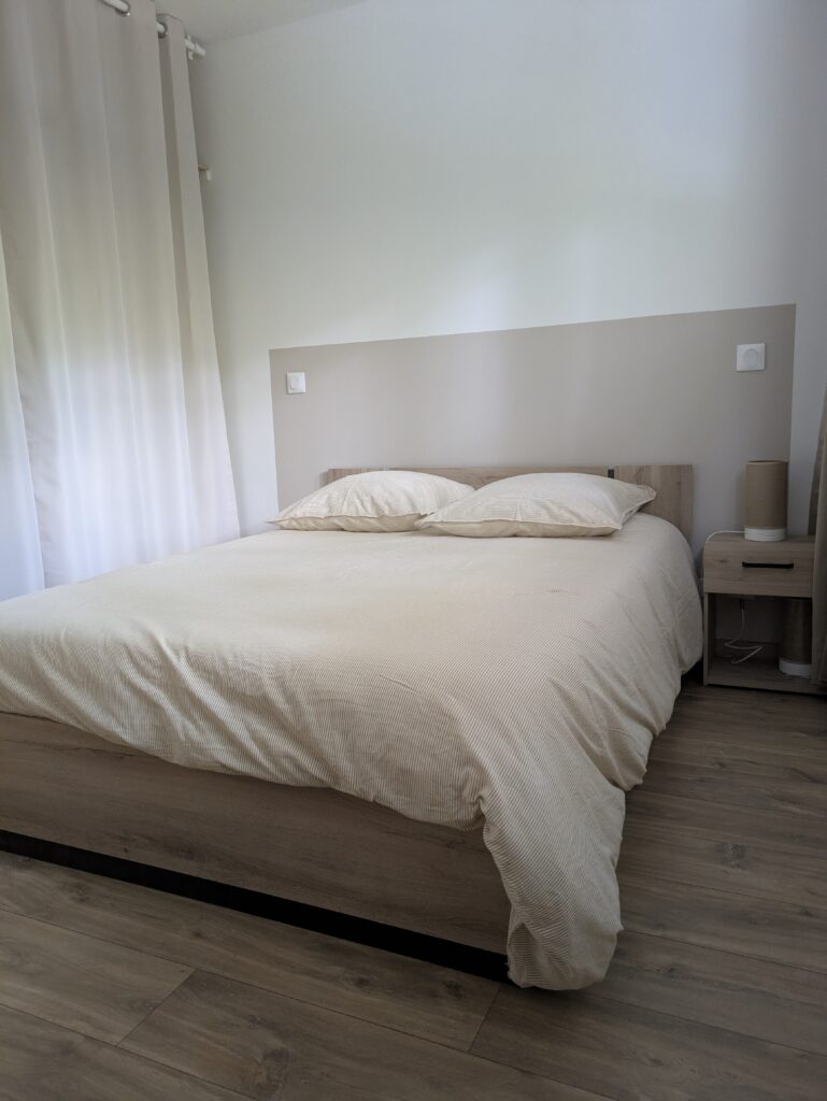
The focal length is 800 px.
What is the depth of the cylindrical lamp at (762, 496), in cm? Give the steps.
Edge pixels: (766, 460), (765, 541)
Actual size ≈ 26.4 cm
Size in the image = √((766 − 765)² + (541 − 460)²) = 81 px
Distance from the camera = focal length × actual size / size in the image = 800 × 26.4 / 81 = 260.7 cm
